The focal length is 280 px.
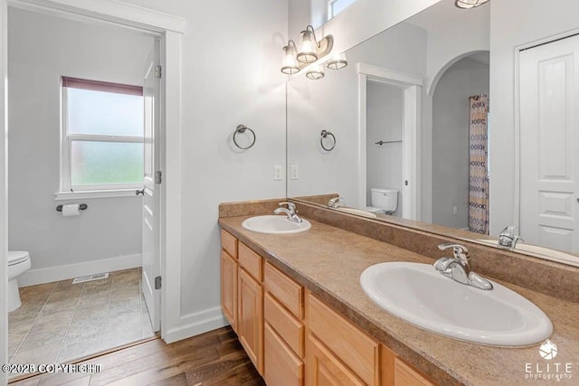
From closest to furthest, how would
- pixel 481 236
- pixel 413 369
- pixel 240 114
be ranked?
1. pixel 413 369
2. pixel 481 236
3. pixel 240 114

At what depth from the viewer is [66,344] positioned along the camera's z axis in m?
1.78

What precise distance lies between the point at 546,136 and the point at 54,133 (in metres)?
3.62

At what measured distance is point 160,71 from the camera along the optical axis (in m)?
1.80

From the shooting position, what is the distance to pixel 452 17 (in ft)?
3.72

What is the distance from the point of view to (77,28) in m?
2.74

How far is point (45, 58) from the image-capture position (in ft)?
8.64

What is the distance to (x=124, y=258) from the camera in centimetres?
309

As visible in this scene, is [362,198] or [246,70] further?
[246,70]

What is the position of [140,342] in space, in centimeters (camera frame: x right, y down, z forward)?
(-98, 99, 182)

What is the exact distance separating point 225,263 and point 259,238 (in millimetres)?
552

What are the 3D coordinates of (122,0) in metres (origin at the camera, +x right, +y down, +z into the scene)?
(-0.98, -1.13, 1.62)

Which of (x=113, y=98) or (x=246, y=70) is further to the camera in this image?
(x=113, y=98)

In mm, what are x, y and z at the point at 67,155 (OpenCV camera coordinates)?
(-2261, -378, 2811)

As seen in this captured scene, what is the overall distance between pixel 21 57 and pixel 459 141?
11.9 feet

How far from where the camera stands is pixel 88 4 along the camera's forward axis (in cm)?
152

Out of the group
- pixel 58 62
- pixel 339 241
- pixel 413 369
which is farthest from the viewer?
pixel 58 62

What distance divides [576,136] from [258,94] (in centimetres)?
178

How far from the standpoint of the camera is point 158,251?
1.89m

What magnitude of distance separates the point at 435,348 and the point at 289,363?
0.71m

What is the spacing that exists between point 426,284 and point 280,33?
2070 mm

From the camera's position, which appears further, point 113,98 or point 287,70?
point 113,98

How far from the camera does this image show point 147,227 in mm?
2262
